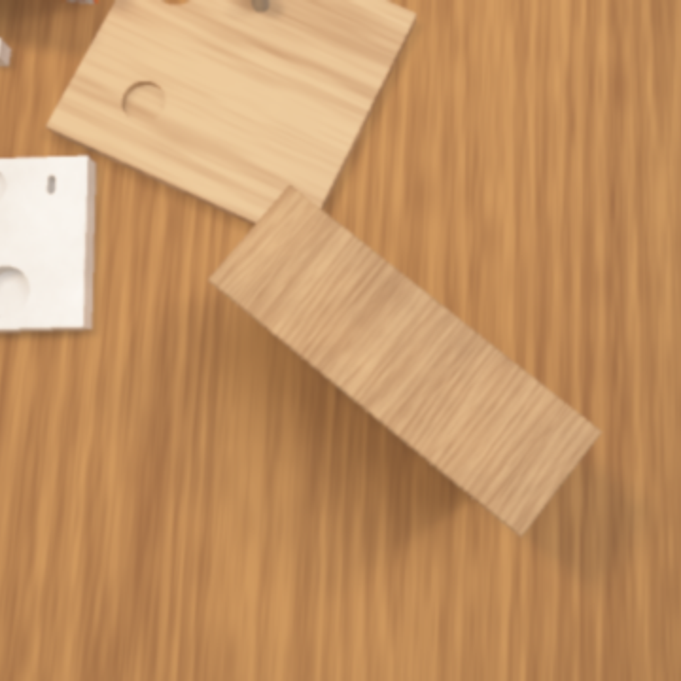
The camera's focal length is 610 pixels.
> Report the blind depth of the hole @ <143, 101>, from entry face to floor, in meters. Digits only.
0.005
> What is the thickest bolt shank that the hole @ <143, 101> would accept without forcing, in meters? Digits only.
0.027
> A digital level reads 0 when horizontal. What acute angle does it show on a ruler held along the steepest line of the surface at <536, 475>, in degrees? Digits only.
0
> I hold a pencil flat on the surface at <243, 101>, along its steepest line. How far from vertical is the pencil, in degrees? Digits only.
90
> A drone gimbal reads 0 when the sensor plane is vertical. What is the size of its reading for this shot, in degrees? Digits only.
83
